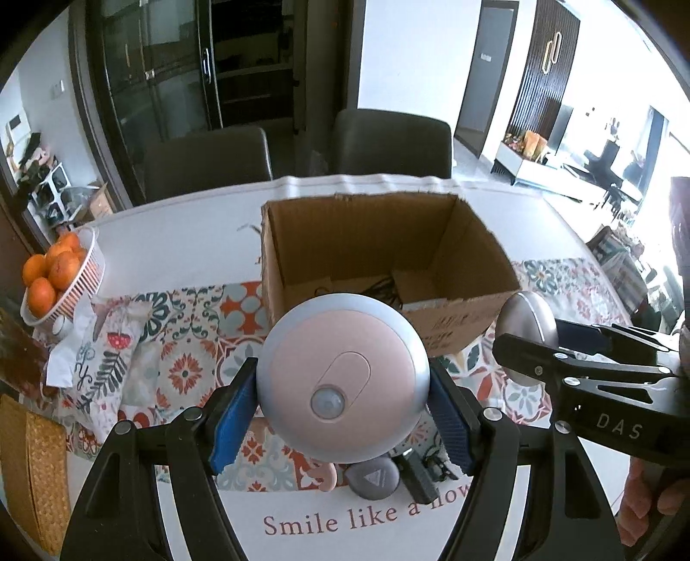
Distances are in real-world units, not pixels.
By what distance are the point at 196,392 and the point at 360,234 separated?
290 millimetres

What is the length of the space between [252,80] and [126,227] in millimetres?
2867

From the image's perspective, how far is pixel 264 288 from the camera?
0.20 m

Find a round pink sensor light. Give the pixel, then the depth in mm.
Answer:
(343,382), 91 mm

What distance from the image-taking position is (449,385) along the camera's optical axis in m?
0.09

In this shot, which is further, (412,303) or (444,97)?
(444,97)

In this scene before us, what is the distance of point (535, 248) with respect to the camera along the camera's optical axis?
1.601 ft

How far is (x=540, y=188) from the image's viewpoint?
2.07 metres

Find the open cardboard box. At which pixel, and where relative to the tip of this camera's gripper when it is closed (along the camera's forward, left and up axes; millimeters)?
[431,242], offset (220, -125, 106)

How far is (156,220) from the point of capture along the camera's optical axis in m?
0.48

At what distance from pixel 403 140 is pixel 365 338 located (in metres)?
0.78

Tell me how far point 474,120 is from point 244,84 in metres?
2.87

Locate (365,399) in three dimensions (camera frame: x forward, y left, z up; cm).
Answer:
(9.0, -0.8, -3.8)

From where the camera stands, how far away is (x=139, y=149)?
1.09 m

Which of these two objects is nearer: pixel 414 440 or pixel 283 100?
pixel 414 440

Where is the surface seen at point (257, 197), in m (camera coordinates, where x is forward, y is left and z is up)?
(0.526, 0.182, 0.206)

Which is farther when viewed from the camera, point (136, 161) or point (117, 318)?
point (136, 161)

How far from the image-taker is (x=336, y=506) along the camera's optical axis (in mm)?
221

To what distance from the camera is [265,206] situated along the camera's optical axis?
0.834 feet
